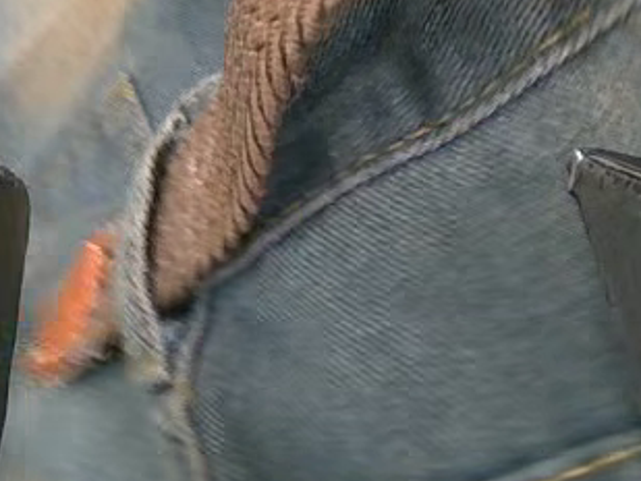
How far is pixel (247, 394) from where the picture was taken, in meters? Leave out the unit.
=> 0.15
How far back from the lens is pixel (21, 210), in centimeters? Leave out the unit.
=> 10
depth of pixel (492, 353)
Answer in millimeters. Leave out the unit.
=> 127
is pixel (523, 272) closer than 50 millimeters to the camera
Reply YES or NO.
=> NO
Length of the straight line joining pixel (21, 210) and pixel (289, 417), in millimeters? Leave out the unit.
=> 67
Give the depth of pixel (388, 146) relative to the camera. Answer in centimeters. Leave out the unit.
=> 13
